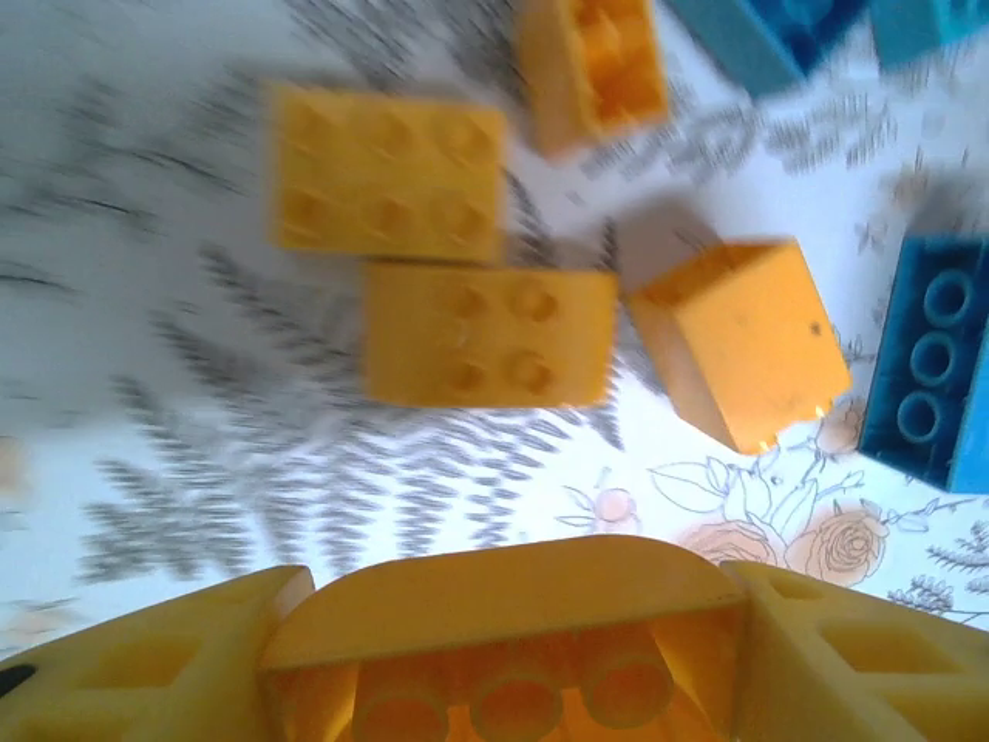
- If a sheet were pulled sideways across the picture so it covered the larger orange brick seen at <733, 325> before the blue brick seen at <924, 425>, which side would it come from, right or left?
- left
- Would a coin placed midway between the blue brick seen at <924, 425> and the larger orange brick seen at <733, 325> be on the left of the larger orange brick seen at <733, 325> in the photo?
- no
